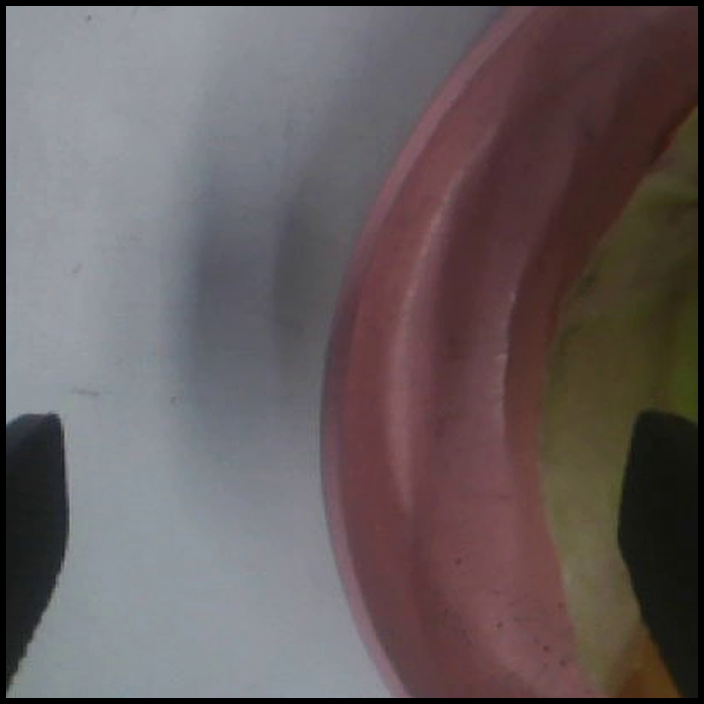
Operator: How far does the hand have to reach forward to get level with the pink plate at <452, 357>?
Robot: Moving straight along its axis, the tool tip reaches the level of the pink plate at <452, 357> after 2.2 inches.
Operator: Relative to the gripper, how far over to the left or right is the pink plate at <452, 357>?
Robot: To be in line with the pink plate at <452, 357>, the fingertips should slide 0.9 inches right.
